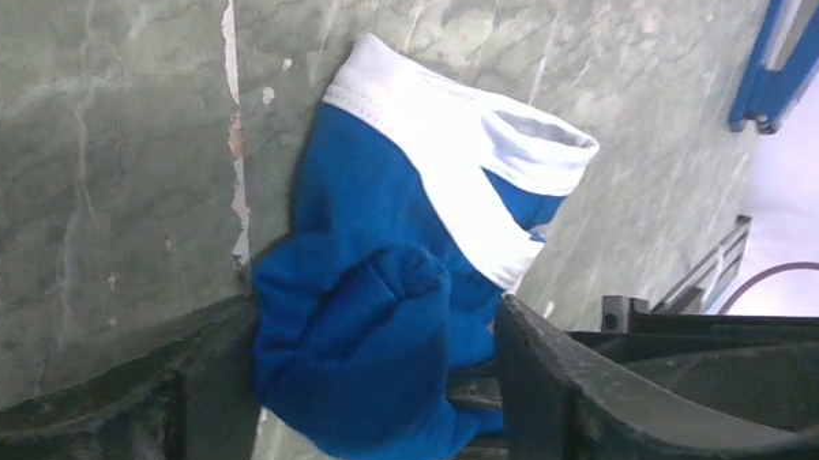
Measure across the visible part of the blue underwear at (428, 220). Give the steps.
Real size ≈ 11.5 cm
Edge pixels: (333, 458), (481, 90)
Size in the image = √((481 - 333)² + (458 - 90)²) = 397 px
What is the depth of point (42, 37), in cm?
9.8
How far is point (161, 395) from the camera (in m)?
0.083
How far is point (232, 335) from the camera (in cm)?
11.2
